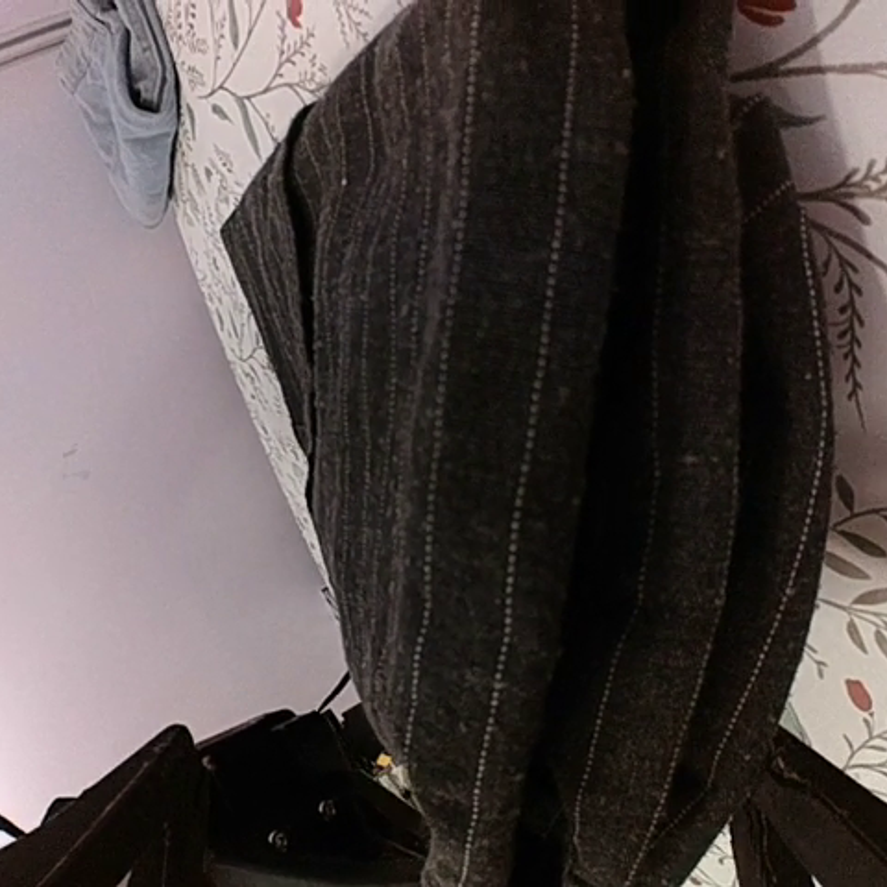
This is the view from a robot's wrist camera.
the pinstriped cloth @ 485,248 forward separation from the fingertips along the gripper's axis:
9 millimetres.
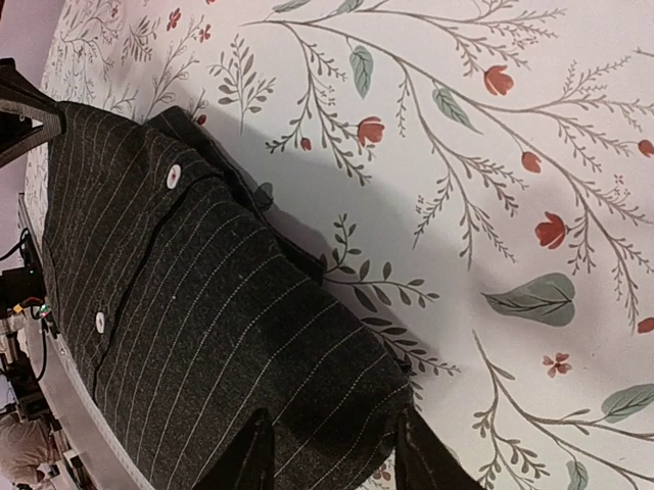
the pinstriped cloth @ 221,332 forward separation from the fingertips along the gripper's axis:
29 millimetres.
